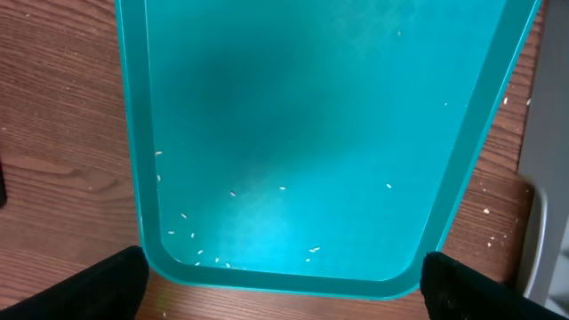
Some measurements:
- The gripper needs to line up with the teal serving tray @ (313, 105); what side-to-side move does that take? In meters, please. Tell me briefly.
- Estimate: 0.024 m to the right.
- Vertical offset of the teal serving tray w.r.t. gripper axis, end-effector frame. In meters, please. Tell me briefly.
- Target offset 0.006 m up.
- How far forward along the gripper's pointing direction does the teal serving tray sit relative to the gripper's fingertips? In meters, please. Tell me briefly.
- Around 0.172 m forward.
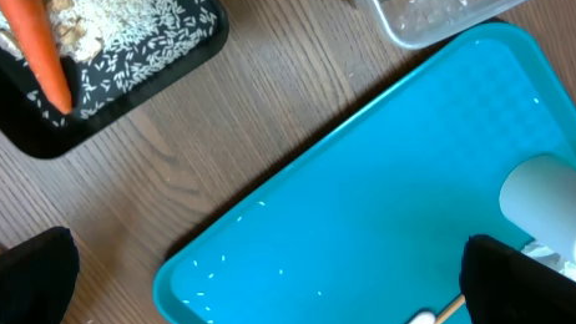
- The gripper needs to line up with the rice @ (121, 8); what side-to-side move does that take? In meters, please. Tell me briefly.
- Estimate: 0.113 m to the left.
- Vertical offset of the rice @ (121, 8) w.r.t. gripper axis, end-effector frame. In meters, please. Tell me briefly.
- Target offset 0.005 m up.
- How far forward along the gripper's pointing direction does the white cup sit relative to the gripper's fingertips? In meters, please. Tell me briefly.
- Around 0.192 m forward.
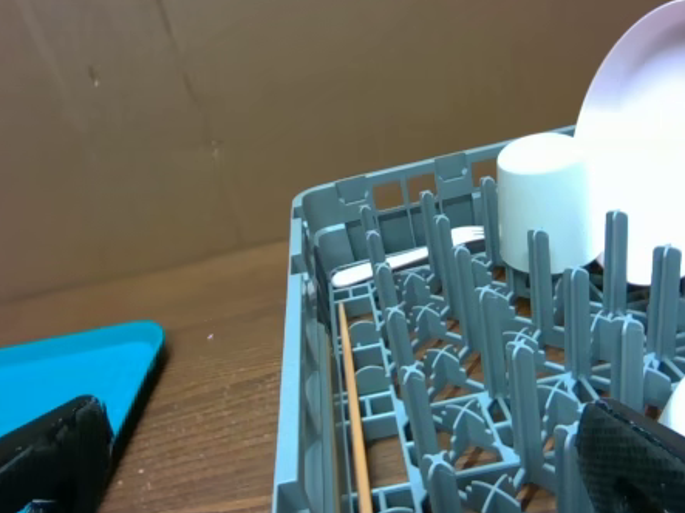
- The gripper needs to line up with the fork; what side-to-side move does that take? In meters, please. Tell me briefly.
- Estimate: 0.119 m to the right.
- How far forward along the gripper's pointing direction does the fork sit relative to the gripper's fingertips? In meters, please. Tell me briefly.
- Around 0.374 m forward.
